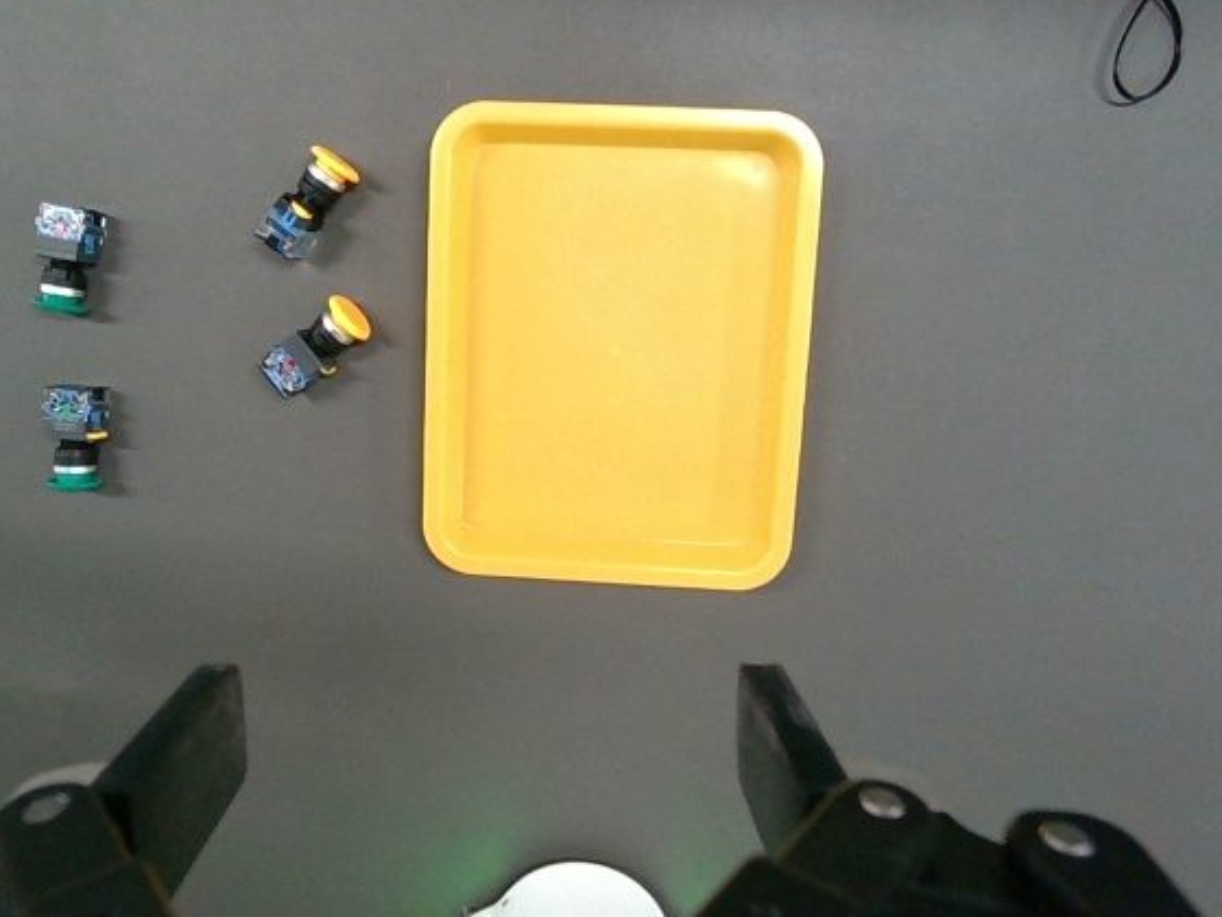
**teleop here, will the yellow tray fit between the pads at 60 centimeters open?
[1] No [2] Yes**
2

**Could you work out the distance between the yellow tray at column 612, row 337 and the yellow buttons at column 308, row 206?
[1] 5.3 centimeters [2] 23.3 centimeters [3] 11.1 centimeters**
2

